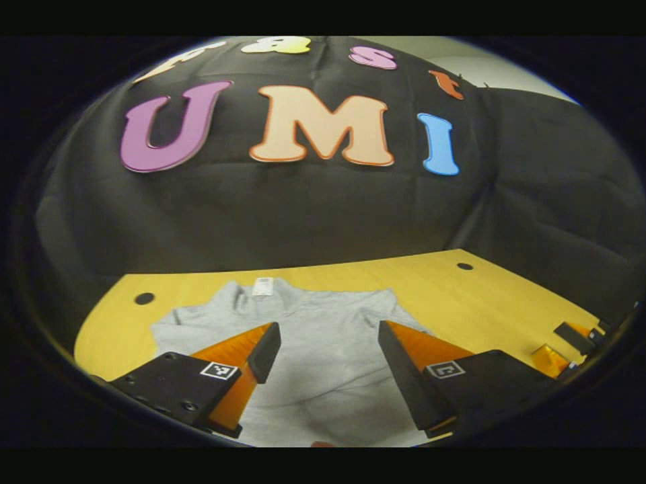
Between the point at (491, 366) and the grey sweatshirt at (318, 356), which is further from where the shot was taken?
grey sweatshirt at (318, 356)
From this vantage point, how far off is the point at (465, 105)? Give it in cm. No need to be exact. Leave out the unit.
47
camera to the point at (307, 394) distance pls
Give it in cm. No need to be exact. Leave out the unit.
19
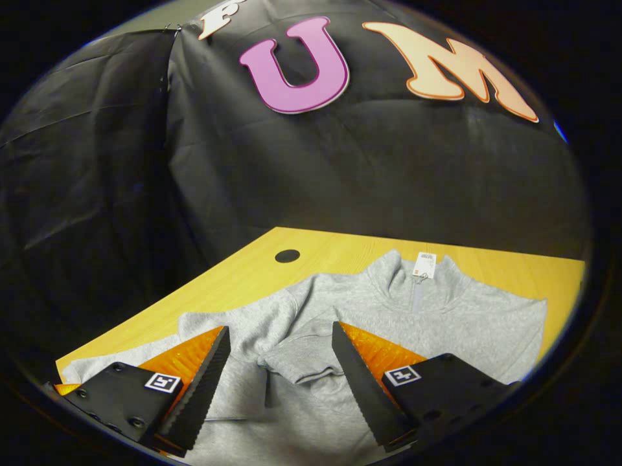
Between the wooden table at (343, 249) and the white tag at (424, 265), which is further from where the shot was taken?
wooden table
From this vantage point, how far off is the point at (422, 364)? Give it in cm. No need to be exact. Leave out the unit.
7
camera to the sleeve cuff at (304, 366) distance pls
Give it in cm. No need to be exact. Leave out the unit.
17
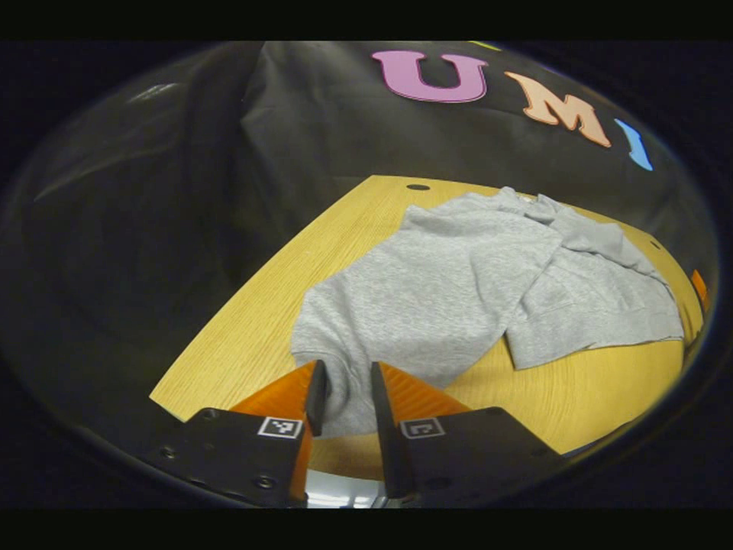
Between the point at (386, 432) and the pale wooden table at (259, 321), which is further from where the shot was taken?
pale wooden table at (259, 321)
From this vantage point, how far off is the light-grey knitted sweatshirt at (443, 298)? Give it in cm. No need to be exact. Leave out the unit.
18
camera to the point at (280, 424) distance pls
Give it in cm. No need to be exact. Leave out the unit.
6
